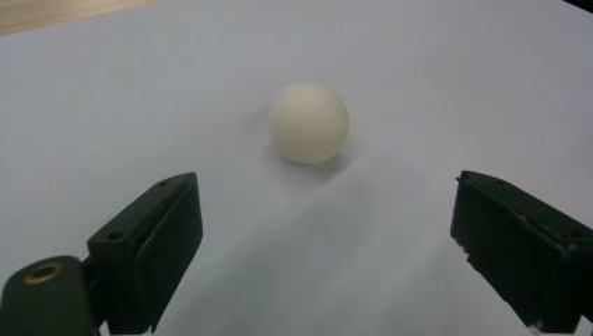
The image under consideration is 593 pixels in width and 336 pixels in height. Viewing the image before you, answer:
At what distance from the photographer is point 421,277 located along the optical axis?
0.429 ft

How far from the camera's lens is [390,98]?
198 millimetres

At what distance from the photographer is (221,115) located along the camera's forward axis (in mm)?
174

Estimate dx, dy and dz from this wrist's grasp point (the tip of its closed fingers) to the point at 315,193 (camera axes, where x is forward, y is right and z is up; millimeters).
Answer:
(37, -1, -6)

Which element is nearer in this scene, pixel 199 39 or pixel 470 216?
pixel 470 216

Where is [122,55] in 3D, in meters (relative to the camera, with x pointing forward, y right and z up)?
(0.195, -0.112, 0.073)

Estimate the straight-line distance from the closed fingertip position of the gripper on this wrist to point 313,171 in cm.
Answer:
4.6

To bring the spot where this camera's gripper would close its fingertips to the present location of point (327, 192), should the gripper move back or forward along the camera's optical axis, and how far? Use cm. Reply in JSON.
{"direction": "forward", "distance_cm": 3.9}

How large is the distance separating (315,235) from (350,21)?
19.1cm

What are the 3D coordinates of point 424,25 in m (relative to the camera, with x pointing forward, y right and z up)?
(0.258, 0.111, 0.121)

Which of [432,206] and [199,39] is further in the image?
[199,39]

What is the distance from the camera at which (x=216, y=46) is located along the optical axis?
21.0cm

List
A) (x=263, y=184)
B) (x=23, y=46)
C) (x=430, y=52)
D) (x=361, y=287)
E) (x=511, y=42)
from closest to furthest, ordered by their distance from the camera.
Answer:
(x=361, y=287) → (x=263, y=184) → (x=23, y=46) → (x=430, y=52) → (x=511, y=42)

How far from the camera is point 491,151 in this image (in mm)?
179

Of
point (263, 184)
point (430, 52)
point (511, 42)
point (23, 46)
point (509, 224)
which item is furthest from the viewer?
point (511, 42)

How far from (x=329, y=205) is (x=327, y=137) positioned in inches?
1.30

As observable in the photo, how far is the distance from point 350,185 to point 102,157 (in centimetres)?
12.5

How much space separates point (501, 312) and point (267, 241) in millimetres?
103

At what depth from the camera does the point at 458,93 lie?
0.683 ft

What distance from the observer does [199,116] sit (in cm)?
17.1

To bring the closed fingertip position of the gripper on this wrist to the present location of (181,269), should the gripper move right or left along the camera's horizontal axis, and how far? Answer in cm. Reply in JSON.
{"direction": "left", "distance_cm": 4.1}

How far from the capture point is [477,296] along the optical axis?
12.9 centimetres

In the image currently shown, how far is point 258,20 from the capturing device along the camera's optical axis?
23.5 cm

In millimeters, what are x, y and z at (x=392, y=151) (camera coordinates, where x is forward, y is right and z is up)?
(171, 55, 9)

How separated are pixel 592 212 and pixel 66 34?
1.097ft

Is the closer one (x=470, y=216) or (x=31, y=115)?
(x=470, y=216)

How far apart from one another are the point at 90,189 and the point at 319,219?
0.11 m
